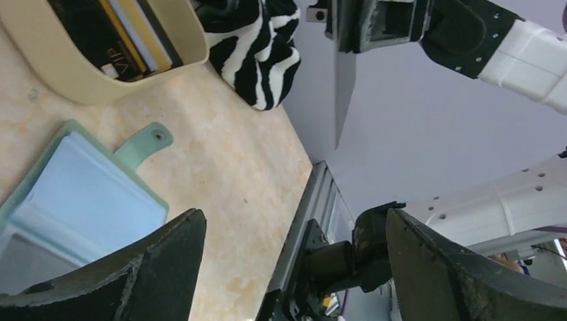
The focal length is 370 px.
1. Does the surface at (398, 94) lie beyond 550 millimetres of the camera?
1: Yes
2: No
1
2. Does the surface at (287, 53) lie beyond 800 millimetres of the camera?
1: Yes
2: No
2
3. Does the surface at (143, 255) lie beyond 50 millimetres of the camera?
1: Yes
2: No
1
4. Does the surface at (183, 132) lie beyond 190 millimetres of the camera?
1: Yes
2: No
1
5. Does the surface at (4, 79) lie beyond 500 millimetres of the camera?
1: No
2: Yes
1
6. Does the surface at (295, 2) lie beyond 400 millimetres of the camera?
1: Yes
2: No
1
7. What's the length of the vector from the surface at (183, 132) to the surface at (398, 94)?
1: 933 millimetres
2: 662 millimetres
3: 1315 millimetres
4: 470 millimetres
4
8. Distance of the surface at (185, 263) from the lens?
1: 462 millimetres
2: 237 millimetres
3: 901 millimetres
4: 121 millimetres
4
